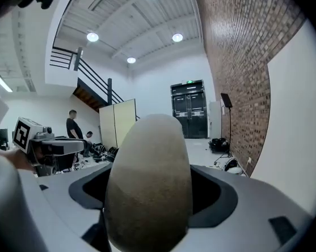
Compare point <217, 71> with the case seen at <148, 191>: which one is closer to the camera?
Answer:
case seen at <148, 191>
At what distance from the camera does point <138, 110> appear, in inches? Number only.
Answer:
234.4
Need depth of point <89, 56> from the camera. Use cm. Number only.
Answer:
309.0
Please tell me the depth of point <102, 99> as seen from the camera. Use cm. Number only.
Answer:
316.3
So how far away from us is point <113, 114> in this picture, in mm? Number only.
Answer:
2621
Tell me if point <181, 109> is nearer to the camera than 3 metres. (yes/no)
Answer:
No.
